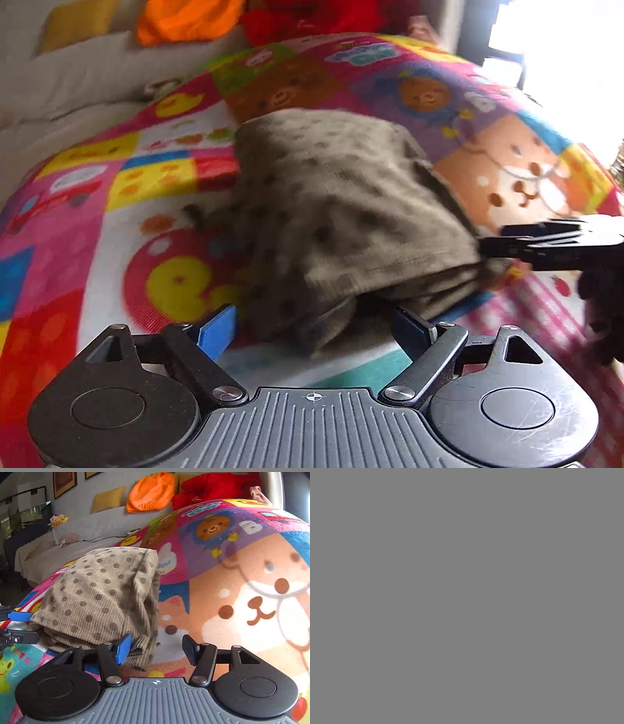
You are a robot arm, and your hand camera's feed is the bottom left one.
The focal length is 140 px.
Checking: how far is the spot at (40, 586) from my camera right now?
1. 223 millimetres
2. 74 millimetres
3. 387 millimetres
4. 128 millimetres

3

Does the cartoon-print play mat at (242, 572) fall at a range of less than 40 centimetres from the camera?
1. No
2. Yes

2

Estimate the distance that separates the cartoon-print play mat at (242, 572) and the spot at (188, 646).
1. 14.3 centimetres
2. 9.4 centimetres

1

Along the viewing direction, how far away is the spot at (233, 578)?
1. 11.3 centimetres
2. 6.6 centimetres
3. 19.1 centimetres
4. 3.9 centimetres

3

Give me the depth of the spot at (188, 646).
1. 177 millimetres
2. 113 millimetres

2

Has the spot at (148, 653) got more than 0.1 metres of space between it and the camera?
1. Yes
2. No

1

